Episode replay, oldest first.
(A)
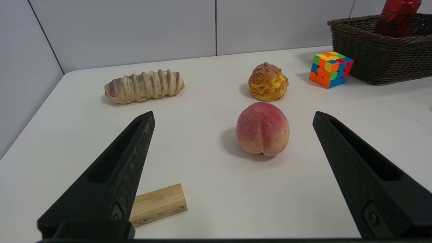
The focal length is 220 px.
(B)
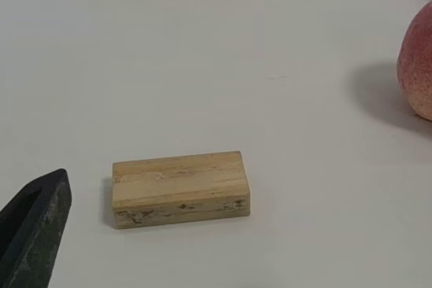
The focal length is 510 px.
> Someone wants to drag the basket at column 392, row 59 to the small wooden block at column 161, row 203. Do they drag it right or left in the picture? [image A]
Left.
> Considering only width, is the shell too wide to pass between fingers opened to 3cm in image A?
Yes.
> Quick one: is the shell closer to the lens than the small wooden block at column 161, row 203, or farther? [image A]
Farther.
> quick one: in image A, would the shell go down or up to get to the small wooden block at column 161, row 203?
Down.
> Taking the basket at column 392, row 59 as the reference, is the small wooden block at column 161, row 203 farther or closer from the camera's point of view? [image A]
Closer.
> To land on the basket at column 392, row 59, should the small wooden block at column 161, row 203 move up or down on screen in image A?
Up.
